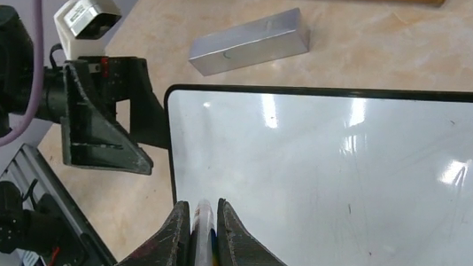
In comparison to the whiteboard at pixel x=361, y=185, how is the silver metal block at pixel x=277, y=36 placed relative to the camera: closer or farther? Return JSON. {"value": "farther"}
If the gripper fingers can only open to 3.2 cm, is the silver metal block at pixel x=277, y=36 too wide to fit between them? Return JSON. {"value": true}
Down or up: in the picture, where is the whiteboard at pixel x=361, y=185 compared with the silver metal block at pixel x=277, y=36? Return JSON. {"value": "down"}
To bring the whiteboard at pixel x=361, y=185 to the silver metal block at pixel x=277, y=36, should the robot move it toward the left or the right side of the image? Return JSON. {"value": "left"}
